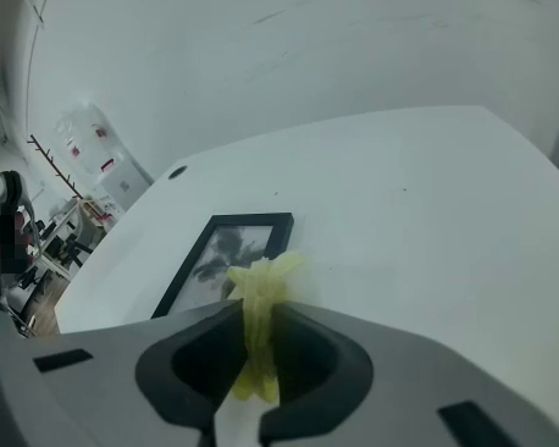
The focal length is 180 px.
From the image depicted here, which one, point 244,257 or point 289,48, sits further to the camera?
point 289,48

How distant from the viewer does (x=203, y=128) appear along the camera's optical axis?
2.390ft

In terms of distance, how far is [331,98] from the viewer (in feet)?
1.73

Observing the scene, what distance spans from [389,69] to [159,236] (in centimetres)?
74.4

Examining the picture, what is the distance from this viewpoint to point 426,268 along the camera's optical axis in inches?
5.20

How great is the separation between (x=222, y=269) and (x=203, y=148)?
0.82 m

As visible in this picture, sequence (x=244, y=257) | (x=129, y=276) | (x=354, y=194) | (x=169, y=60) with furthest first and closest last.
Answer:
(x=169, y=60) → (x=129, y=276) → (x=354, y=194) → (x=244, y=257)

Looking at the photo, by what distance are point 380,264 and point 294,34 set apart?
0.65 metres

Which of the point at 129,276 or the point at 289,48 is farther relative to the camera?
the point at 289,48

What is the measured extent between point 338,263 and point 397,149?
0.667 feet

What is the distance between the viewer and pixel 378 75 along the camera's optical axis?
43.0 cm

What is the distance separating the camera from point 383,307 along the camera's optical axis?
12.6 cm

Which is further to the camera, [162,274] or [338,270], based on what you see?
[162,274]

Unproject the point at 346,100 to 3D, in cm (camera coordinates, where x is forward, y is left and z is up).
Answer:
(52.2, -22.9, 40.3)

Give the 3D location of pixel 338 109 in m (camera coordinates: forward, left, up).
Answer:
(0.552, -0.210, 0.387)

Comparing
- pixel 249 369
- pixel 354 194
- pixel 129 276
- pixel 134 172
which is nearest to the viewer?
pixel 249 369

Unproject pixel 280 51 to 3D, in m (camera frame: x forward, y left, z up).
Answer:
(0.442, -0.012, 0.539)

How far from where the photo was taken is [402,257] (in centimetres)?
14.5

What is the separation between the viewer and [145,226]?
1.077 ft

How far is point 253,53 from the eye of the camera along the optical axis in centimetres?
45.6

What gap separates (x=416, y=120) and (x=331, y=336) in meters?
0.39

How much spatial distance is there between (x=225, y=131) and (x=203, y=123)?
11.2 centimetres

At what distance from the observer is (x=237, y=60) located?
1.577ft
